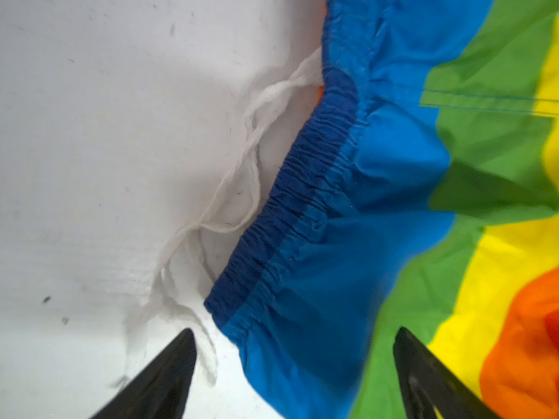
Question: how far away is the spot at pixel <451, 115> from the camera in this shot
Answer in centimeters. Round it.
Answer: 12cm

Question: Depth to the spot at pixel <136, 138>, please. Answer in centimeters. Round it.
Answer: 11cm

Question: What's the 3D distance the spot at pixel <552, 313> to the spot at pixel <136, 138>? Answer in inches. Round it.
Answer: 10in

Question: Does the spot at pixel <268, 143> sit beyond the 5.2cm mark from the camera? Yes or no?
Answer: Yes

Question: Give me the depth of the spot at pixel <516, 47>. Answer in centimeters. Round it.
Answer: 11cm

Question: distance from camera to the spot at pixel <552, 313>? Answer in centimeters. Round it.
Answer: 14cm

